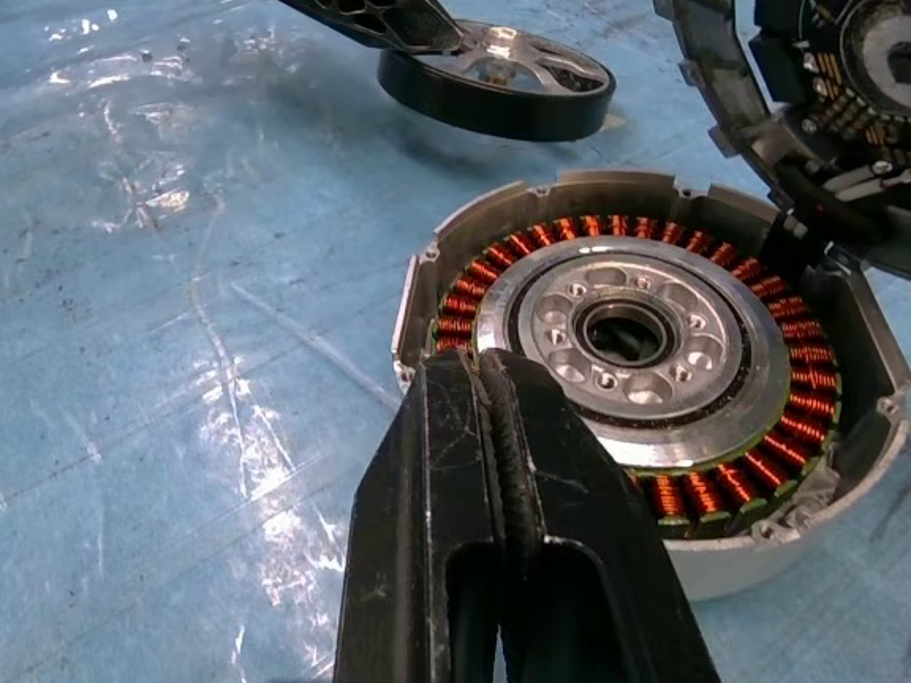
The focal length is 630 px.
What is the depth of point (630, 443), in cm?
10.9
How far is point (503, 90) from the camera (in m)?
0.189
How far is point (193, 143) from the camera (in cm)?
24.8
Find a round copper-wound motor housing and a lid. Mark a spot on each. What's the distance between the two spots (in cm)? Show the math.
Round copper-wound motor housing: at (529, 267), depth ≈ 14.0 cm
Lid: at (804, 83), depth ≈ 10.9 cm
Offset across the image ≈ 5.3 cm
Depth offset = 14.0 - 10.9 = 3.1 cm
Total distance = sqrt(offset across the image^2 + depth offset^2) = sqrt(5.3^2 + 3.1^2) = 6.1 cm
